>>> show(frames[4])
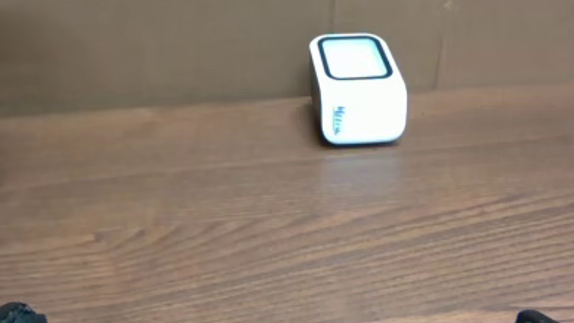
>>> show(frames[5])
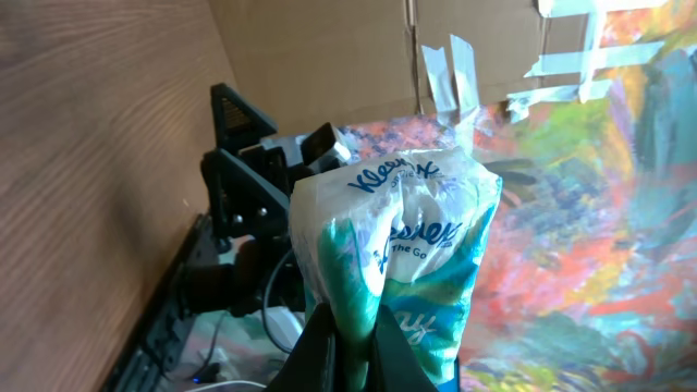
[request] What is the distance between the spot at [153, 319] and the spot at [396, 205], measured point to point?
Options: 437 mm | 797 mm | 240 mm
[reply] 437 mm
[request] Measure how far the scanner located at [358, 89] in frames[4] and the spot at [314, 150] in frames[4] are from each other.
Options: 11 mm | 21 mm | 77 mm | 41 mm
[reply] 77 mm
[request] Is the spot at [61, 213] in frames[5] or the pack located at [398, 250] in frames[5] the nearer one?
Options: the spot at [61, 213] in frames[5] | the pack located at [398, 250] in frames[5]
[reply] the pack located at [398, 250] in frames[5]
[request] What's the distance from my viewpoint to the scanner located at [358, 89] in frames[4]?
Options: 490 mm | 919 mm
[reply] 490 mm
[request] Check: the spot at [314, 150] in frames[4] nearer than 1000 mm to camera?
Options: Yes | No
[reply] Yes
